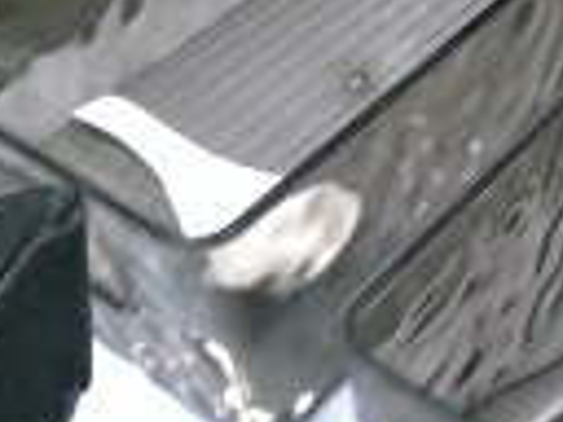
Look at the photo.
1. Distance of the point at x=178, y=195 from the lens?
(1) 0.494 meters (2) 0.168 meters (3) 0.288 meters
(3) 0.288 meters
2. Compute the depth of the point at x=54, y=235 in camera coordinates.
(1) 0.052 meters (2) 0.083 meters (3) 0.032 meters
(2) 0.083 meters
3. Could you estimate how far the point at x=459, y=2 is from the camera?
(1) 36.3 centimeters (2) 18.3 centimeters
(1) 36.3 centimeters
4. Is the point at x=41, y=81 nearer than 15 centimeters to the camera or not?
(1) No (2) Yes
(1) No
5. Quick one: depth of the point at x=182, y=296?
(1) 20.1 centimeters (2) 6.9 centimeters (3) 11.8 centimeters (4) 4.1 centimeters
(1) 20.1 centimeters
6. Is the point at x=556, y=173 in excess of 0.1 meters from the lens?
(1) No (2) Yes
(2) Yes
